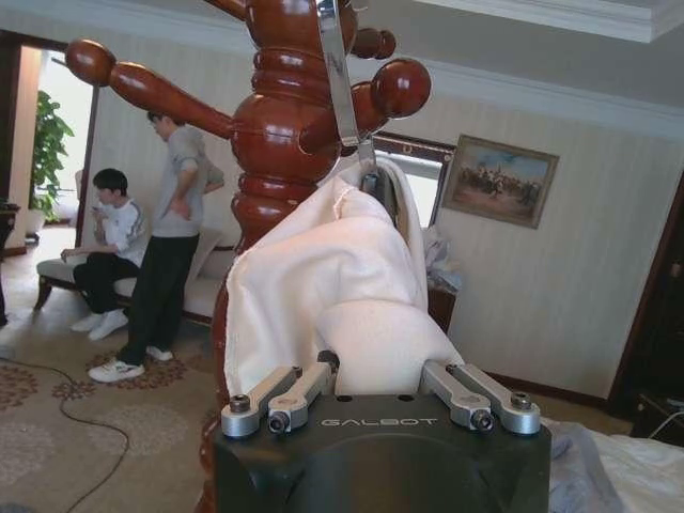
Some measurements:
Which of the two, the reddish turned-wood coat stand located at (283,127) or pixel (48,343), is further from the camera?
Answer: pixel (48,343)
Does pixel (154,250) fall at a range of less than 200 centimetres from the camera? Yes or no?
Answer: no
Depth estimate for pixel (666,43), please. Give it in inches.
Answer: 90.6 inches
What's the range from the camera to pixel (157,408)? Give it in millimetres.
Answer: 2242 millimetres
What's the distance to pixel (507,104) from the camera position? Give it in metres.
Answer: 3.325 metres
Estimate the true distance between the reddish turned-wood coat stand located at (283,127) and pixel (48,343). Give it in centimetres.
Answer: 306.6 centimetres
